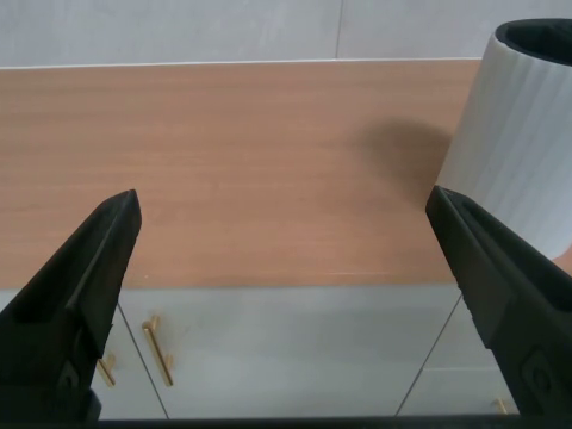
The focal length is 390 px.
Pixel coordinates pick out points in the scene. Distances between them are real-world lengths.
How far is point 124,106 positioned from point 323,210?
0.428 meters

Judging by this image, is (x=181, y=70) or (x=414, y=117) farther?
(x=181, y=70)

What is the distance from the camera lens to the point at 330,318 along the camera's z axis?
1.561ft

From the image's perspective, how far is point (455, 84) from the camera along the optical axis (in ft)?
2.625

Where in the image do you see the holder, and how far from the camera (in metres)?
(545, 131), 0.348 metres

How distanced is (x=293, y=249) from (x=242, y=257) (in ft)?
0.184

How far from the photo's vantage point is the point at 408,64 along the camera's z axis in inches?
34.48

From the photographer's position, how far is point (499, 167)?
15.25 inches

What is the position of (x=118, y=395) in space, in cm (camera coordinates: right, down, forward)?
(-26.8, 28.8, 59.7)

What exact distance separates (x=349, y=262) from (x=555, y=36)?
29.0 cm

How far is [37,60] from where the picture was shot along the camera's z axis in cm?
80.0

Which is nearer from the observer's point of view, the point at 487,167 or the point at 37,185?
the point at 487,167

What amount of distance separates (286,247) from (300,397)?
0.353 meters

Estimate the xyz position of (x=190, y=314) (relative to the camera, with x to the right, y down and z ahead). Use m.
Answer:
(-0.113, 0.116, 0.445)

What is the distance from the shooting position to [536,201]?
385 millimetres

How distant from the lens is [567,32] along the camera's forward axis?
0.389 meters

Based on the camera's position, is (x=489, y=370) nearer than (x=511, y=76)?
No

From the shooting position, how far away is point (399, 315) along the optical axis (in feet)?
1.585
